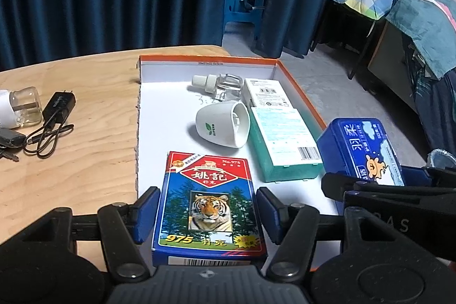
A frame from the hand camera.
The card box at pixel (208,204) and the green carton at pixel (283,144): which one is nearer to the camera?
the card box
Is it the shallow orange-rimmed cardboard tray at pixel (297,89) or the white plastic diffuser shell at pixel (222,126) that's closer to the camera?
the white plastic diffuser shell
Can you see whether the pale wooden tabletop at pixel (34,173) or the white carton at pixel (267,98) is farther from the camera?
the white carton
